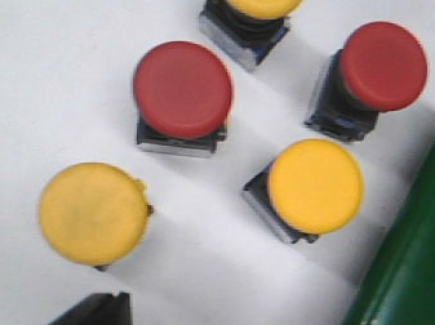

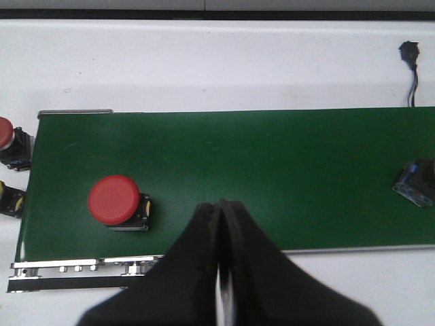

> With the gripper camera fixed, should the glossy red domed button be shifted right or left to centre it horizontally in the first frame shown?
left
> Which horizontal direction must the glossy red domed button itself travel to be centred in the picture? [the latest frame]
right
